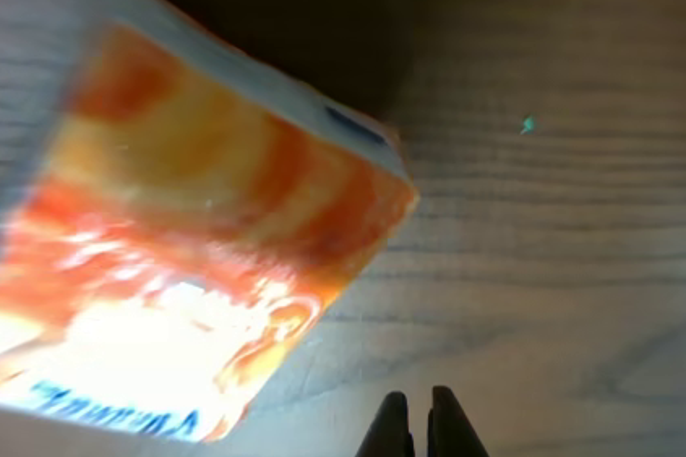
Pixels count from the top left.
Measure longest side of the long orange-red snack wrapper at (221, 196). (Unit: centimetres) 7.3 centimetres.
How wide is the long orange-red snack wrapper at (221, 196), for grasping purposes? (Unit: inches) 1.9 inches.
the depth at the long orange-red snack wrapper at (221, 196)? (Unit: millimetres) 79 millimetres.
